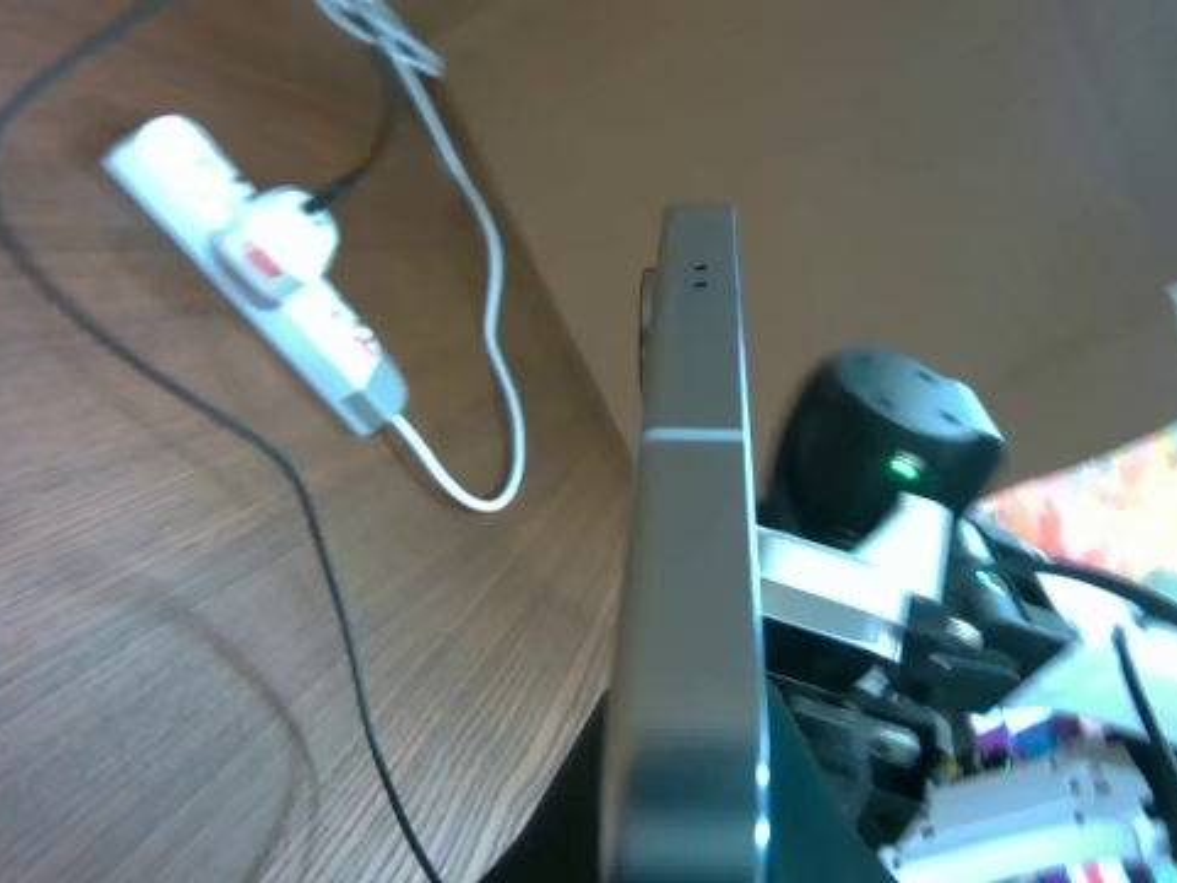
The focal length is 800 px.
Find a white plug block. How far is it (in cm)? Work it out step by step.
Location: (229, 221)
Opposite edges: (232, 303), (326, 214)
Size in pixels = sqrt((326 - 232)^2 + (303 - 214)^2) = 129 px
Actual size: about 7.3 cm
Depth = focal length * actual size / size in pixels = 800 * 7.3 / 129 = 45.3 cm
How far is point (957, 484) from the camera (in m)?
0.273
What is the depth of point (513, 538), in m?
0.642
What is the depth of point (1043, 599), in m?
0.336
